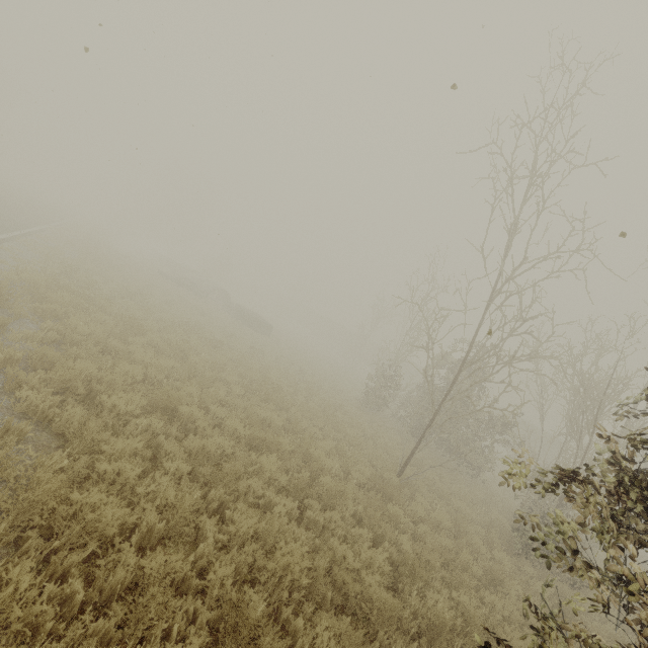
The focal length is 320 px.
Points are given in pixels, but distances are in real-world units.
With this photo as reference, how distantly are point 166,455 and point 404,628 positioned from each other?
5.00 m

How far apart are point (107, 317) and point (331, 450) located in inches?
331

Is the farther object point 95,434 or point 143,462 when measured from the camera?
point 143,462

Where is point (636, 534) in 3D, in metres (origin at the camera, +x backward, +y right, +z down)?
(-3.10, 2.99, 2.01)

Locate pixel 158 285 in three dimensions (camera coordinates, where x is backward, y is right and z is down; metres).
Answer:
(-23.23, -11.87, -2.80)

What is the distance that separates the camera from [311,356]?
3341 centimetres

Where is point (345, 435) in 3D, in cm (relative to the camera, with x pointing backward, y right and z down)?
(-1322, 89, 456)

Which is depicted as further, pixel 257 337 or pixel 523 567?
pixel 257 337

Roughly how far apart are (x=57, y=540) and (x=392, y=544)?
644 cm

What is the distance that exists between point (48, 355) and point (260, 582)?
5.80 meters

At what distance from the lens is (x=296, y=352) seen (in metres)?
28.8

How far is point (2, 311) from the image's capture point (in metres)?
7.98

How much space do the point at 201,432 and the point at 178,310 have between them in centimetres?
1370

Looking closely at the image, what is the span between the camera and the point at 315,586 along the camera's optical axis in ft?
16.4

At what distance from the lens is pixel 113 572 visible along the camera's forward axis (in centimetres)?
360

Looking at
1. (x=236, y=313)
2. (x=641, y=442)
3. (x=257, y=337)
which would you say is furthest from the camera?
(x=236, y=313)

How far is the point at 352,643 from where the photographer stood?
4.04 meters

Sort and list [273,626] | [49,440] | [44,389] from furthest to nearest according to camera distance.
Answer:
[44,389], [49,440], [273,626]

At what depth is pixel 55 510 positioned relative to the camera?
377 centimetres

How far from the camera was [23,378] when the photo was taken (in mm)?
5469

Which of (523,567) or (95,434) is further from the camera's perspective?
(523,567)

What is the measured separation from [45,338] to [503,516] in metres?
17.2

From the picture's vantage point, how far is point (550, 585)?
3.78 m
